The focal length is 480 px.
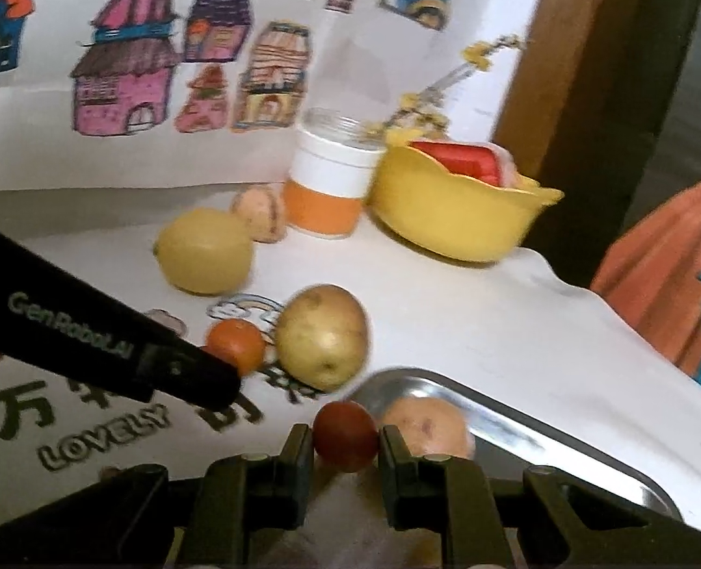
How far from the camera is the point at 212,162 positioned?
0.383m

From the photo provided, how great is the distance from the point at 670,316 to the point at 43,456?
0.826m

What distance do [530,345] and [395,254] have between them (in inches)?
6.14

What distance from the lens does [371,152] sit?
1.358ft

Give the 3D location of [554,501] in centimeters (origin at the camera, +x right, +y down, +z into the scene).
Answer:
(3.6, 3.7, 7.3)

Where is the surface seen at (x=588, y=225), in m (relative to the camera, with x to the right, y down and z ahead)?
(0.393, -0.104, 0.737)

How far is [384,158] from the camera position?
45.7 centimetres

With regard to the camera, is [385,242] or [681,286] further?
[681,286]

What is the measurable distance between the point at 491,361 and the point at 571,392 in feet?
0.222

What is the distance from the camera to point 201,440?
0.200m

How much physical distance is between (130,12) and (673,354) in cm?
84.9

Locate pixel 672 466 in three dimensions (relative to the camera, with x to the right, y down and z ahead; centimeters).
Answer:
(22.8, 12.3, 26.9)

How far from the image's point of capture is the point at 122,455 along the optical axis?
0.177 metres

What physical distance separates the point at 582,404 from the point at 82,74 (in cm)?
42.1

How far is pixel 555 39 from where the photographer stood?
51.5cm

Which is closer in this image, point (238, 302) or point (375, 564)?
point (375, 564)

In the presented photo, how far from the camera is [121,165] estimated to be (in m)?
0.320

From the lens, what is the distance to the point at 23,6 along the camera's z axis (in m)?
0.213

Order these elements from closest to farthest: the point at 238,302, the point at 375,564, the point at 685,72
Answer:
1. the point at 375,564
2. the point at 238,302
3. the point at 685,72

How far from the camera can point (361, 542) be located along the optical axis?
17.4cm

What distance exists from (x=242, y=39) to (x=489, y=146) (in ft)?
0.798

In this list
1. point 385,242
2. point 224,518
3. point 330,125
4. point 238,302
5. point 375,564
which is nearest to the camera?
point 224,518

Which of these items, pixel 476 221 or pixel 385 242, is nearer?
pixel 476 221
